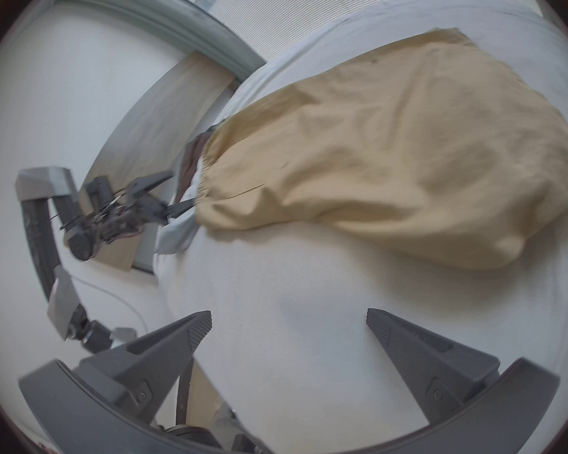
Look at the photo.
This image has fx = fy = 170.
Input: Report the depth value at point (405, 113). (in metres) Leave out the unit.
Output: 0.109
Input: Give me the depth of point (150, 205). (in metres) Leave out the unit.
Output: 0.259
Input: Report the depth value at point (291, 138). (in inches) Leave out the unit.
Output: 7.6
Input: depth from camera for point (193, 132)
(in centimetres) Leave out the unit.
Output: 90.2
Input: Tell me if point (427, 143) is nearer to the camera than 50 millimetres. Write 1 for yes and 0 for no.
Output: 0
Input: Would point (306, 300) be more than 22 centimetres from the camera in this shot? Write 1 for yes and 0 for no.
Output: 0
